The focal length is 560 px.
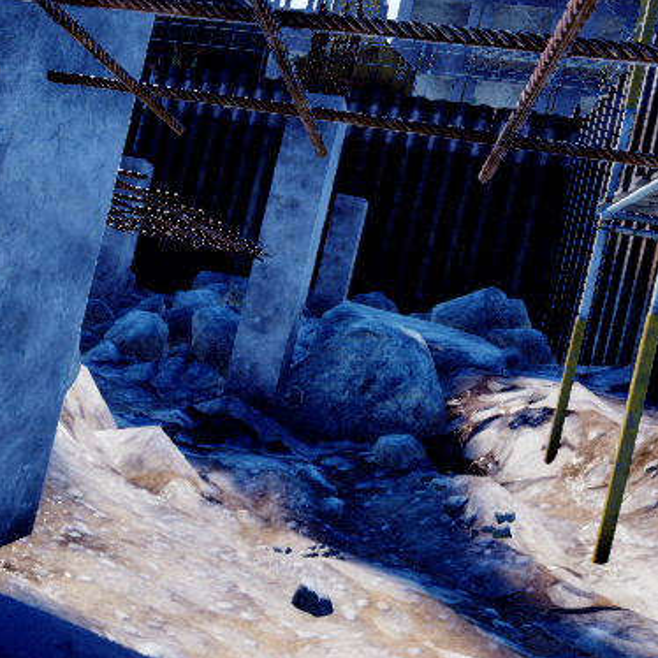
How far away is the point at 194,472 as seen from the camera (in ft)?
14.0

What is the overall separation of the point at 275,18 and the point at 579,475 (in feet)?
16.7

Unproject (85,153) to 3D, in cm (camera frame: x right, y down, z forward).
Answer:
(-84, -60, 181)

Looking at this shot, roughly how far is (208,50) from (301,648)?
16415 mm

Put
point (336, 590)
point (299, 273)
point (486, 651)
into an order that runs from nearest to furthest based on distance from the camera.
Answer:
point (486, 651) → point (336, 590) → point (299, 273)

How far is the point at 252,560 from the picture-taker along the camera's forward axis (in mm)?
3099

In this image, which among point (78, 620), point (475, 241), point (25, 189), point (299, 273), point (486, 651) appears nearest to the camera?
point (78, 620)

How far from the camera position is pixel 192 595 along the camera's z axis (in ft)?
7.61

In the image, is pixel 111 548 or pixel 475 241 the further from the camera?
pixel 475 241

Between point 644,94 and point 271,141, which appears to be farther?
point 271,141

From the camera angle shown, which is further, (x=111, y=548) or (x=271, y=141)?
(x=271, y=141)

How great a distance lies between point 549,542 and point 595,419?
1837 millimetres

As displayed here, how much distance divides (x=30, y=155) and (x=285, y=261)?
16.1ft

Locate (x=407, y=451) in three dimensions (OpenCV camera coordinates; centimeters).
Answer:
(67, 110, 536)

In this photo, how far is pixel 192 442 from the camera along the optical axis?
552 cm

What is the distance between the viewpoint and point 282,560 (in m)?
3.14

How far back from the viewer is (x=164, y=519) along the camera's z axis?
3207 mm

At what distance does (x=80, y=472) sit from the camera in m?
2.97

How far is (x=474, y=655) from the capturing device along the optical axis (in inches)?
105

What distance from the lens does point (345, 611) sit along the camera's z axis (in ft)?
9.25

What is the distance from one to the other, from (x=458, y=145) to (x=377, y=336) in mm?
8763

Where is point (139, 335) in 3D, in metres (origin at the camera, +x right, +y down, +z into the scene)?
(-3.23, 0.10, 9.21)

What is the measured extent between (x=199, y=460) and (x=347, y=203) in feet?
25.2
